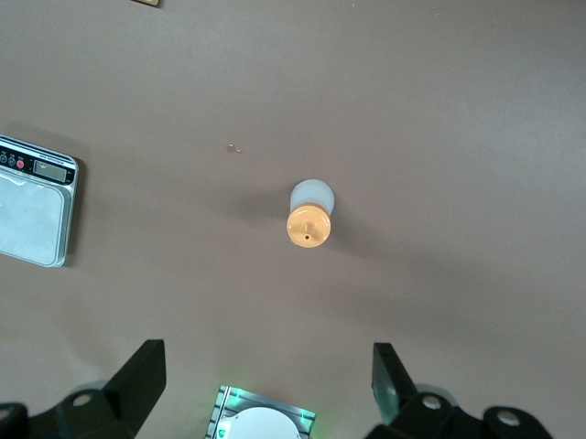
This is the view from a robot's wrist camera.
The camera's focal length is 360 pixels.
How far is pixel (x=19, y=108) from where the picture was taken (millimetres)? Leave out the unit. 576
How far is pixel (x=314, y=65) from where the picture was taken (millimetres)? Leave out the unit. 529
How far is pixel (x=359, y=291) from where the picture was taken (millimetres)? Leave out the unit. 616
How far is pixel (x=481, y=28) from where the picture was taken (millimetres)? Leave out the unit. 502
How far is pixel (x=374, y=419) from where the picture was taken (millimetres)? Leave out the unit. 684
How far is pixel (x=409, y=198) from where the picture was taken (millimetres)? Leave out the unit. 570
